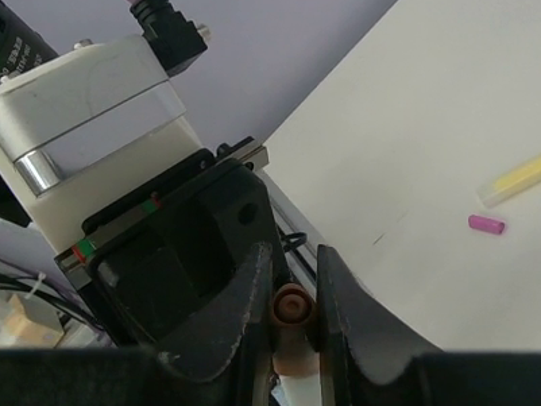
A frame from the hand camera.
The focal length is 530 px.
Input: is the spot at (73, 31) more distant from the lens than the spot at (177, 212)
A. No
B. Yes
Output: B
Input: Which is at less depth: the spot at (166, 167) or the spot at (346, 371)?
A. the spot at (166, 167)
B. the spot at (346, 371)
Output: B
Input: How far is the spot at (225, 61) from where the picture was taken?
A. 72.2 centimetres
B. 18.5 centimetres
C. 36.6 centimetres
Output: A
